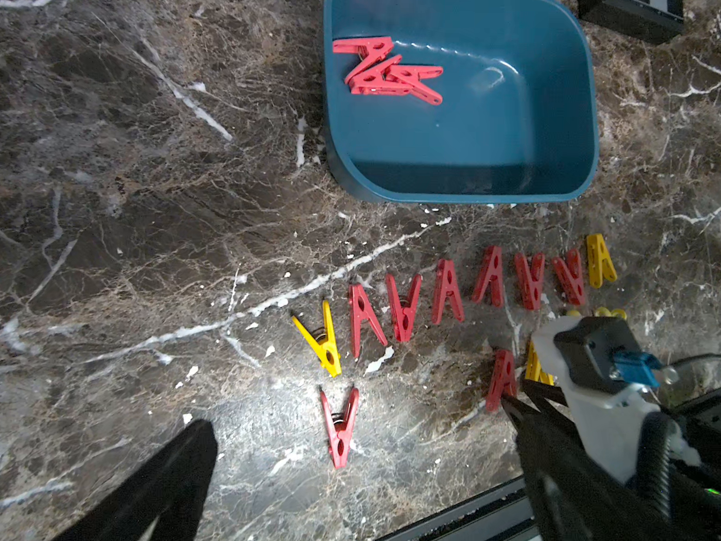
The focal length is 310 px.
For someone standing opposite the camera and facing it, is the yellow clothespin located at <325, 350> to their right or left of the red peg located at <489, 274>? right
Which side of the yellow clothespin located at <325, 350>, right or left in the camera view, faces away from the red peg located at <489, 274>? left
